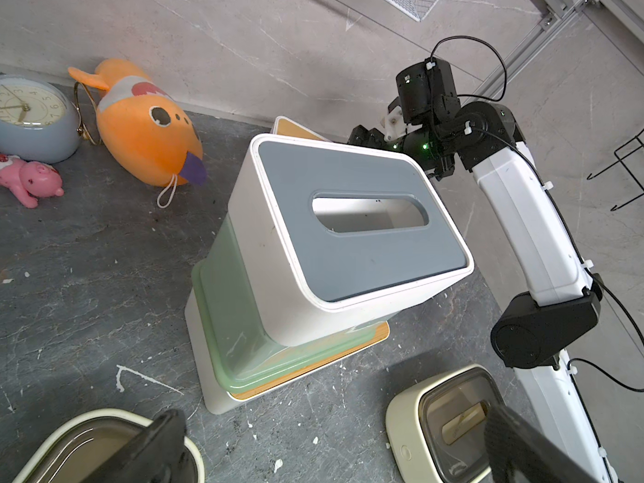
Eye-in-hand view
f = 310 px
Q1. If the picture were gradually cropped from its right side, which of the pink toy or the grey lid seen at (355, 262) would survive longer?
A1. the pink toy

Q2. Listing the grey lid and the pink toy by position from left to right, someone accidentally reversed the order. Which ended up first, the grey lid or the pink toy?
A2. the grey lid

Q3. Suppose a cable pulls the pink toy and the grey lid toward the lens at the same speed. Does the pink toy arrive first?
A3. no

